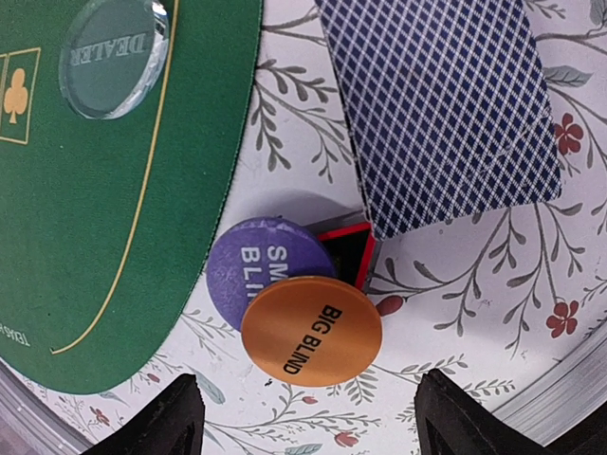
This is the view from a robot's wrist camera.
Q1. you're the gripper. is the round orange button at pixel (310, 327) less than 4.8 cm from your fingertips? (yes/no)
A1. Yes

